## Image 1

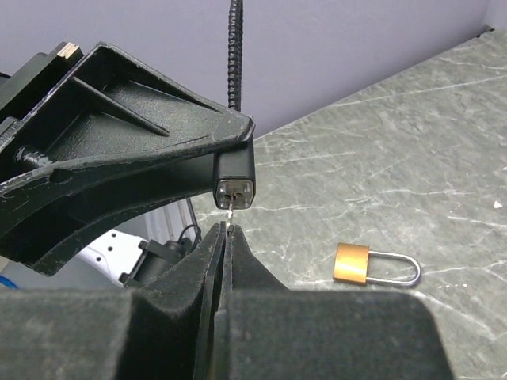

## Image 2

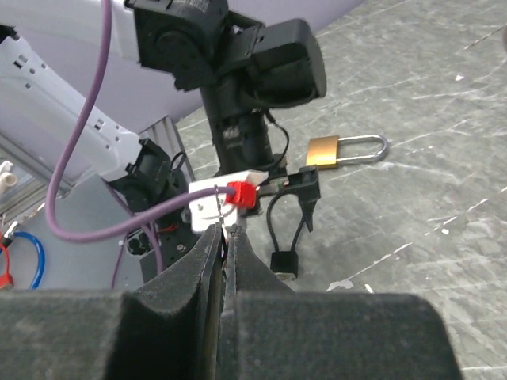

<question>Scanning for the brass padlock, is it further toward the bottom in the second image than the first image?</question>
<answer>No</answer>
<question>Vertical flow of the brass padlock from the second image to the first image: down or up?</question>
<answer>Down</answer>
